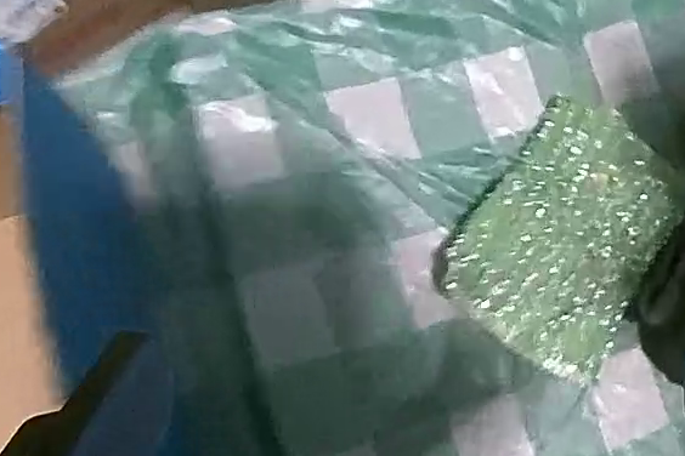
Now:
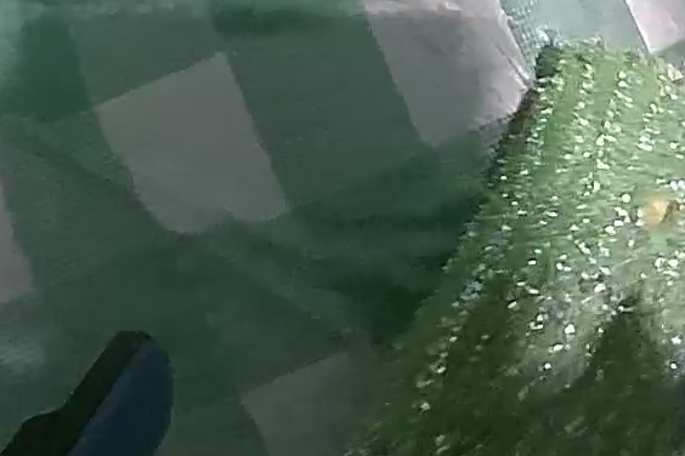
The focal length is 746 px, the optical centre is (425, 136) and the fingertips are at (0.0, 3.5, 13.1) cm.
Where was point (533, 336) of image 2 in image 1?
[535, 225]
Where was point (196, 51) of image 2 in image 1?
[380, 74]
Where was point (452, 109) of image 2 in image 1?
[502, 121]
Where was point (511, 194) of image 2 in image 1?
[529, 163]
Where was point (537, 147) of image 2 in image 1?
[544, 142]
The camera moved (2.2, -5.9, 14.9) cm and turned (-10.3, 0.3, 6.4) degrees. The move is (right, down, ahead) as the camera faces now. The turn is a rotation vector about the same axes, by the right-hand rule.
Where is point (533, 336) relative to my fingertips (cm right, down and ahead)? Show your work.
Match in image 1: (535, 225)
Lens distortion: small
Corrected for the turn = (535, 225) rotated by (10.3, -0.3, -6.4) degrees = (532, 78)
Disparity in y = 78 - 336 = -258 px
Pixels from centre = 78 - 136 = -58 px
Depth = (focal length * move down - pixels from centre * move ahead) / disparity = (746 * (-5.9) - (-58) * 14.9) / (-258) = (-4401.4 - (-864.2)) / (-258) = -3537.2 / (-258) = 13.7 cm
Right of the camera ~ 2.1 cm
Down from the camera ~ 3.8 cm
From the fingertips = (right, down, depth) - fingertips = (2.1, 3.8, 13.7) - (0.0, 3.5, 13.1) = (2.1, 0.3, 0.6) cm
Between the fingers? maybe
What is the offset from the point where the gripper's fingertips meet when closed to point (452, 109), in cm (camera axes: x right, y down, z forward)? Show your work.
Match in image 1: (502, 121)
Lens distortion: small
Corrected for the turn = (502, 121) rotated by (10.3, -0.3, -6.4) degrees = (490, -23)
Disparity in y = -23 - 109 = -132 px
Pixels from centre = -23 - 136 = -159 px
Depth = (focal length * move down - pixels from centre * move ahead) / disparity = (746 * (-5.9) - (-159) * 14.9) / (-132) = (-4401.4 - (-2369.1)) / (-132) = -2032.3 / (-132) = 15.4 cm
Right of the camera = (x - centre x) * depth / focal length = (452 - 425) * 15.4 / 746 = 0.6 cm
Down from the camera = (y - centre y) * depth / focal length = (109 - 136) * 15.4 / 746 = -0.6 cm
From the fingertips = (right, down, depth) - fingertips = (0.6, -0.6, 15.4) - (0.0, 3.5, 13.1) = (0.6, -4.1, 2.3) cm
Between the fingers? no
